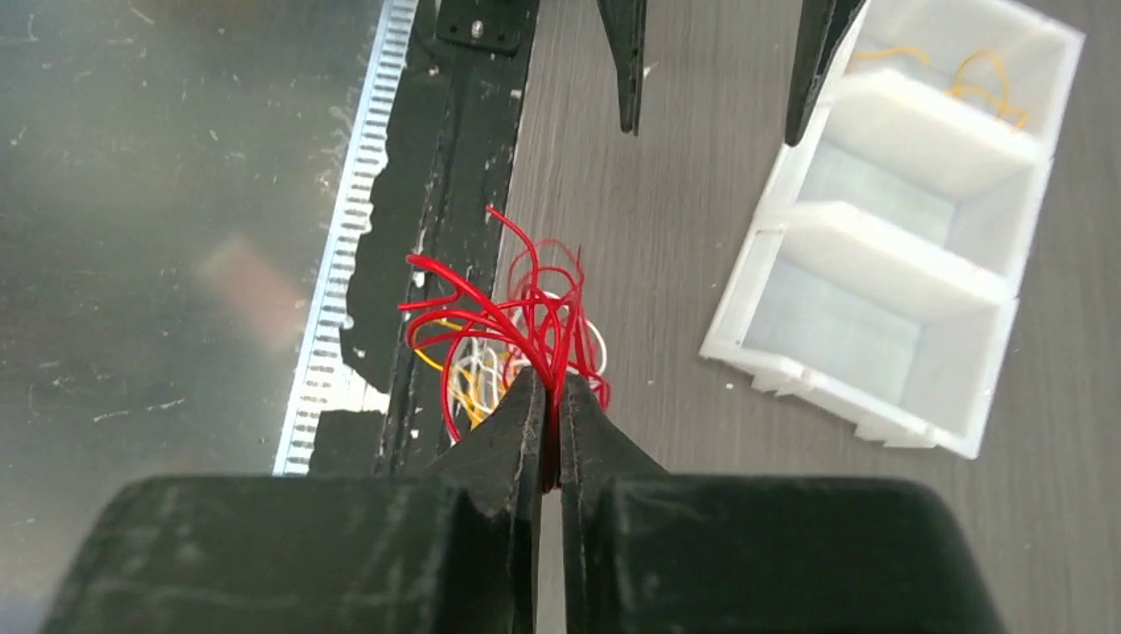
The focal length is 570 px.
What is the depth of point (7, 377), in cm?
38.6
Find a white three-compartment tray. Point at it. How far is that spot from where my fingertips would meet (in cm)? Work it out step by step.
Where the fingertips would meet: at (551, 383), depth ≈ 14.9 cm
White three-compartment tray: at (866, 313), depth ≈ 46.3 cm
Ahead = object depth - fingertip depth = 46.3 - 14.9 = 31.4 cm
Right of the fingertips ≈ 24.9 cm
Down from the fingertips ≈ -2.1 cm
Total distance = √(ahead² + right² + down²) = √(31.4² + 24.9² + (-2.1)²) = 40.1 cm
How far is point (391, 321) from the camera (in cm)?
42.1
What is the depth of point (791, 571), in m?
0.03
